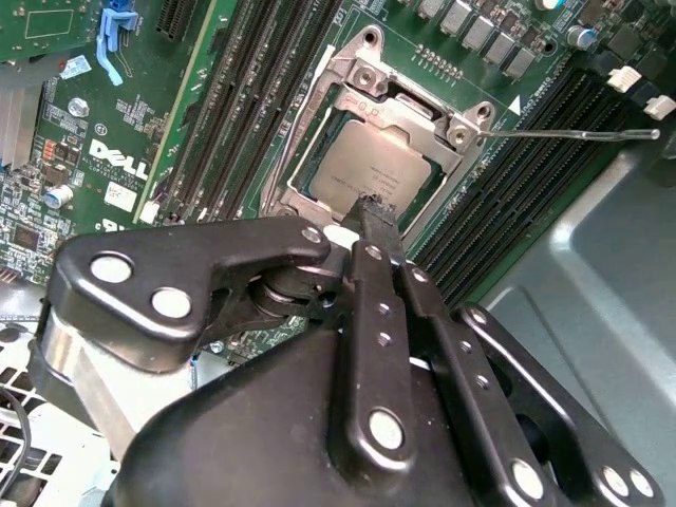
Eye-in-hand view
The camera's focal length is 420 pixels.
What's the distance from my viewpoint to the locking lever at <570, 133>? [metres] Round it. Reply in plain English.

From the viewpoint of this photo, the locking lever at <570, 133> is 0.13 m away.

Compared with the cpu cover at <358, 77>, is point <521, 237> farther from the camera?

Yes

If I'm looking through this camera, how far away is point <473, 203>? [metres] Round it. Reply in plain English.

Relative to the camera, point <473, 203> sits at a depth of 0.19 m.

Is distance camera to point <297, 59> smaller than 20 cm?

Yes

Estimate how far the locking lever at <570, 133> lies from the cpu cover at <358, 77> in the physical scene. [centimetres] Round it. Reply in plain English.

A straight line from the cpu cover at <358, 77> to the locking lever at <570, 133> would be 8 cm long.

